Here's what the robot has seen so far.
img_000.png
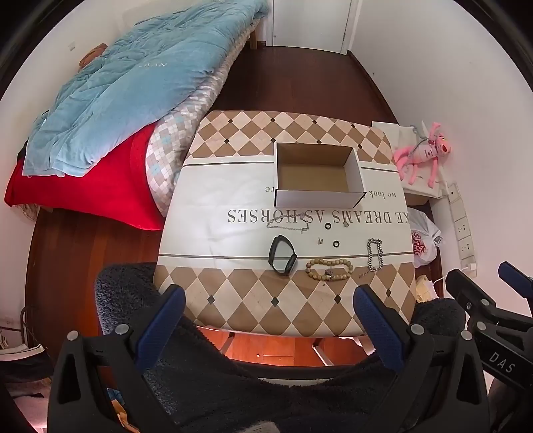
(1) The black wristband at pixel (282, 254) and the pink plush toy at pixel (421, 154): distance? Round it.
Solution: 0.89 m
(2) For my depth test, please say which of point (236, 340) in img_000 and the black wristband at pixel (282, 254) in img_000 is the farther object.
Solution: point (236, 340) in img_000
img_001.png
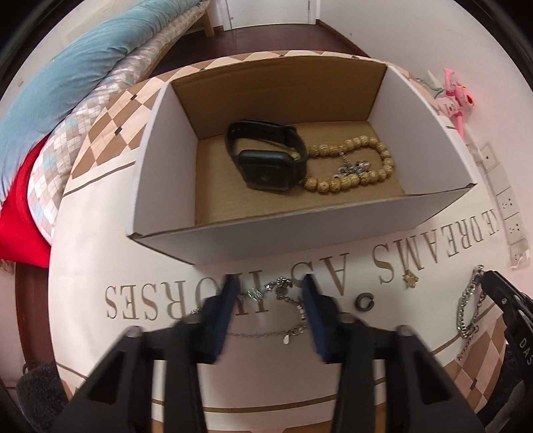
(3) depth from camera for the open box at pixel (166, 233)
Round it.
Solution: 0.07 m
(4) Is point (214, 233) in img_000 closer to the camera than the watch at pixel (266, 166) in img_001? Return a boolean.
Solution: false
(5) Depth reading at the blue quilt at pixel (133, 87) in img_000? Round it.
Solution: 0.37 m
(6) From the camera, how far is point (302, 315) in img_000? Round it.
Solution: 0.35 m
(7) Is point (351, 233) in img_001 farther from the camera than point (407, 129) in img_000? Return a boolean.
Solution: false
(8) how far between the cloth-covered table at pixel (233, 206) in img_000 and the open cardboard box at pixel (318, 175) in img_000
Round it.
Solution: 0.21 m
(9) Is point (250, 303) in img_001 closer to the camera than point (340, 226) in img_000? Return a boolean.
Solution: true
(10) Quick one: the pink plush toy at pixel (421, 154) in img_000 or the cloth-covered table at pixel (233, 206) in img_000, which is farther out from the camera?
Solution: the pink plush toy
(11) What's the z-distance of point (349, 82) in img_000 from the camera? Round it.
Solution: 1.36 m
